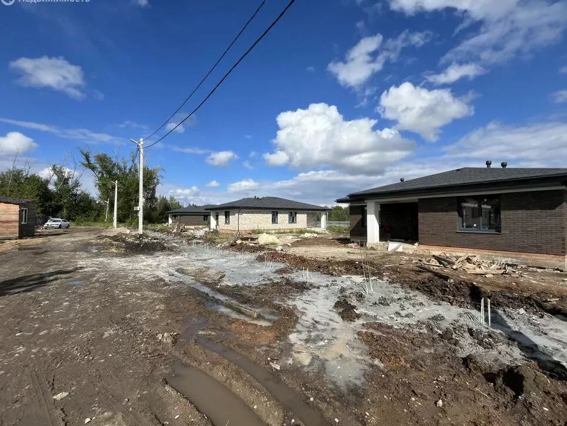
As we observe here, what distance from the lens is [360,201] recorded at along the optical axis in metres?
18.2

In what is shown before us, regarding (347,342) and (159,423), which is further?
(347,342)

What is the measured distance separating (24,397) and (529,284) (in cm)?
1071

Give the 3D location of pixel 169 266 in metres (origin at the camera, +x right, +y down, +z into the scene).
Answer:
(-4.57, 2.13, 11.02)

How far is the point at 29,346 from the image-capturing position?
13.6ft

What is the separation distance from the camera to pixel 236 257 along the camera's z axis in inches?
537

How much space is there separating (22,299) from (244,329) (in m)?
5.72

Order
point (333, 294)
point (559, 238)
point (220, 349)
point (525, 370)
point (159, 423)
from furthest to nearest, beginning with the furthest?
point (559, 238) > point (333, 294) > point (220, 349) > point (525, 370) > point (159, 423)

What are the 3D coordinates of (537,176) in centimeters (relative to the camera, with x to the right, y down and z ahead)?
(902, -128, 988)

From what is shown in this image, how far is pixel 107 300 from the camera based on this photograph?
6.41 metres

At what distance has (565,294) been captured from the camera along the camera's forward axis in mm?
6649

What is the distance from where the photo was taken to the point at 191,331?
4.81m

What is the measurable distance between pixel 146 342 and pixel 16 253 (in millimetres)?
15600

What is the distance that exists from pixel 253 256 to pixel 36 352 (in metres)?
10.1

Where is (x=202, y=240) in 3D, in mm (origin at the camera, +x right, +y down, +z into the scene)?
(-6465, 2241, 22081)

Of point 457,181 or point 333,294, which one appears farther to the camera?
point 457,181

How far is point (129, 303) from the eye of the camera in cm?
619

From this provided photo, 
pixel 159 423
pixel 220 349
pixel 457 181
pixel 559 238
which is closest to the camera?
pixel 159 423

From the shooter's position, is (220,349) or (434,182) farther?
(434,182)

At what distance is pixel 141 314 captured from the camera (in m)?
5.53

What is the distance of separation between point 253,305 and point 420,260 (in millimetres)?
8644

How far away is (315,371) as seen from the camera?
3532mm

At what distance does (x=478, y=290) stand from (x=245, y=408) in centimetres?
654
